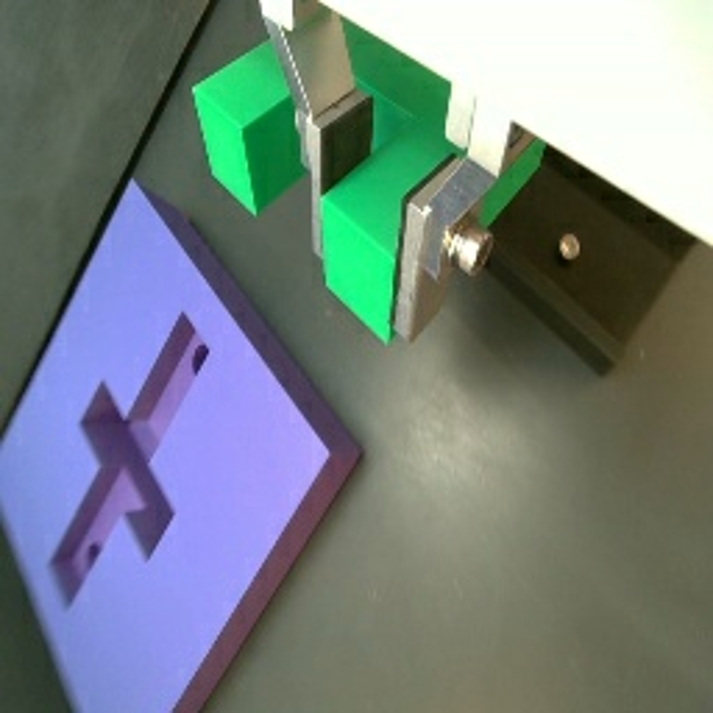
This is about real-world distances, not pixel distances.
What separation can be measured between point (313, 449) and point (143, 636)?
0.15 meters

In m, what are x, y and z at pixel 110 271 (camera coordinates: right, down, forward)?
(-0.183, -0.051, 0.332)

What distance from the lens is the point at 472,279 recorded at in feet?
0.91

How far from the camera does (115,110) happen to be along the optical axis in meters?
0.39

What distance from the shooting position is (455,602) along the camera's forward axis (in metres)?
0.26

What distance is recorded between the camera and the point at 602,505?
0.24 metres

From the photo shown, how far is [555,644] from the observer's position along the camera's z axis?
0.781 ft

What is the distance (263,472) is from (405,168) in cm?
16.7

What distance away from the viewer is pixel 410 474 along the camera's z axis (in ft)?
0.92

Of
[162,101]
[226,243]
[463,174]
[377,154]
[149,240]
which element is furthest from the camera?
[162,101]

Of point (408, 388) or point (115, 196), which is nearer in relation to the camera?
point (408, 388)

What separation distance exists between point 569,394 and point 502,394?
37mm

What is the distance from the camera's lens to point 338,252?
0.476 ft

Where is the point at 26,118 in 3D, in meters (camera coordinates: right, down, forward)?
(-0.280, -0.158, 0.376)

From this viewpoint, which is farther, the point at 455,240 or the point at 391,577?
the point at 391,577

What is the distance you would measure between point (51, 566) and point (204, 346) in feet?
0.57

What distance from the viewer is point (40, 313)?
0.42 meters

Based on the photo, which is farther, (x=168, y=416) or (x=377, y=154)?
(x=168, y=416)

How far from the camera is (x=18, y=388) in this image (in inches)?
17.25

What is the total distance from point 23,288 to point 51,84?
0.14 metres

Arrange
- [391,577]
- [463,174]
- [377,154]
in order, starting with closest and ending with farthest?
[463,174] → [377,154] → [391,577]

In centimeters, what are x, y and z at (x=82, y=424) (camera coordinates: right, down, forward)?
(-20.3, 3.7, 33.0)

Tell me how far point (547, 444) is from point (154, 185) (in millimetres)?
366
